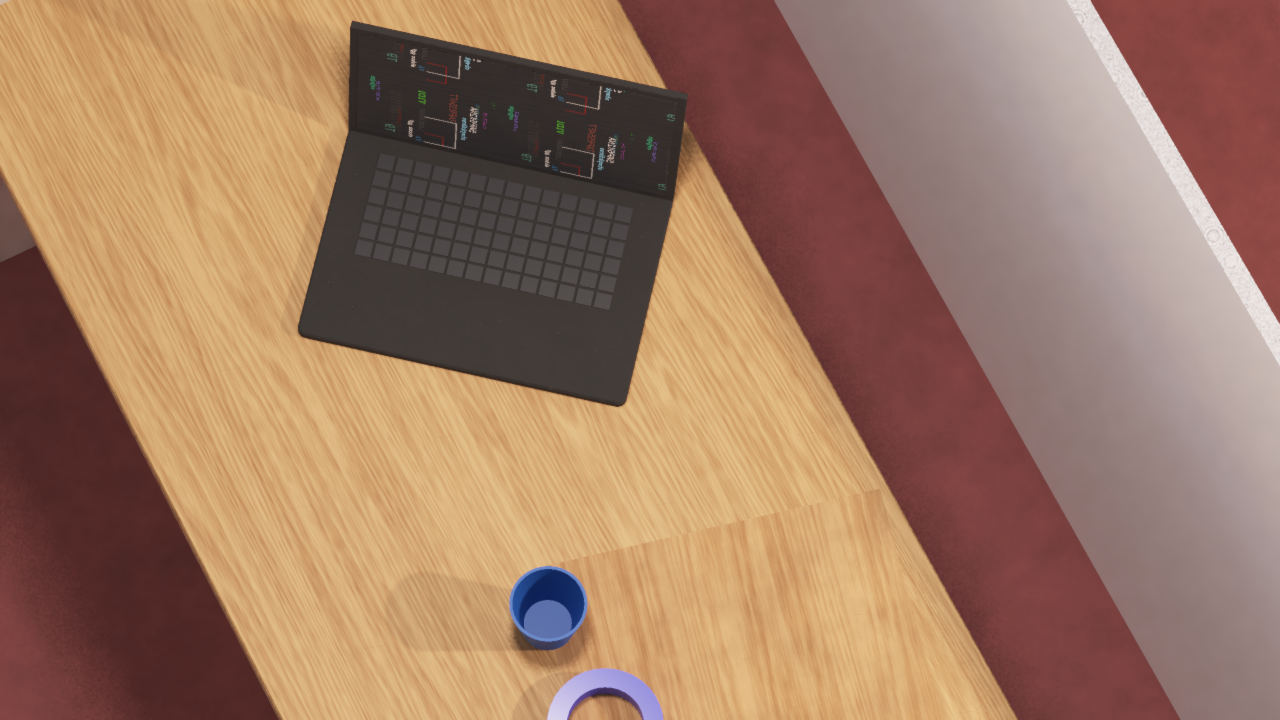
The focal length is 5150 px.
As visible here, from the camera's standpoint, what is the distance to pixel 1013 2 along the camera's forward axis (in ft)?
16.724

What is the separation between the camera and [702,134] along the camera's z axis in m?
6.008

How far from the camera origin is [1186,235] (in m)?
4.903

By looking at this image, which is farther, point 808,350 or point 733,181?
point 733,181

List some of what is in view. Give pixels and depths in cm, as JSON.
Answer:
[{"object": "cup", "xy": [548, 606], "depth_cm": 508.9}]

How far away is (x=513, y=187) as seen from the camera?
5215mm

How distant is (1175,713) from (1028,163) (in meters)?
0.797

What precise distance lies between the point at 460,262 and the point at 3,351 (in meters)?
0.907

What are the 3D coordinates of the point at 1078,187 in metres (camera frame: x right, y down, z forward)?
(0.441, -0.174, 5.185)

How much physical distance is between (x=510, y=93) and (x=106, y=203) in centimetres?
44.1

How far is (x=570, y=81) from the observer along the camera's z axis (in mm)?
5048

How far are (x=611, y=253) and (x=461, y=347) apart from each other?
0.181 meters

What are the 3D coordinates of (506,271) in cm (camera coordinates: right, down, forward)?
(-13.4, -8.9, 518.8)

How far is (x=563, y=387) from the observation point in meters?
5.151

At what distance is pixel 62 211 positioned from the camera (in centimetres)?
520.9

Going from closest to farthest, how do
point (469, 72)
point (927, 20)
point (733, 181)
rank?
1. point (469, 72)
2. point (927, 20)
3. point (733, 181)

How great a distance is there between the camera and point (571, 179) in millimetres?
5220

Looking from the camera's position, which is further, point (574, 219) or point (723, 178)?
point (723, 178)
